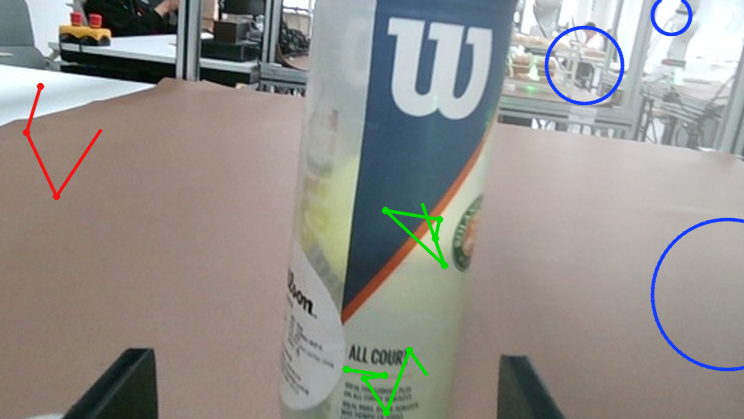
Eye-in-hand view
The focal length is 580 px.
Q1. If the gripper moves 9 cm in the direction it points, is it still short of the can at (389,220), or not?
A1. no

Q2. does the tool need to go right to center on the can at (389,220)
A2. yes

